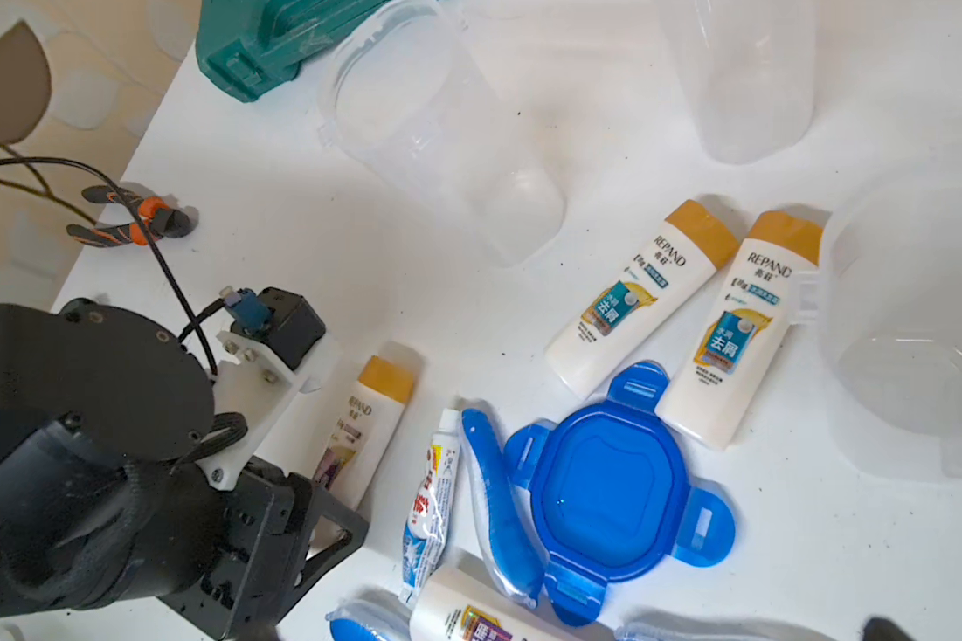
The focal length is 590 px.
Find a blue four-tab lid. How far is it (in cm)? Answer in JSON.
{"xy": [619, 506], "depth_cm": 30.7}
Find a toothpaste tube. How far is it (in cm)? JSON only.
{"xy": [432, 506], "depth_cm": 34.3}
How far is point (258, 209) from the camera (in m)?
0.501
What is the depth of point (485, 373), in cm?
36.8
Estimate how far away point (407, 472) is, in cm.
36.8
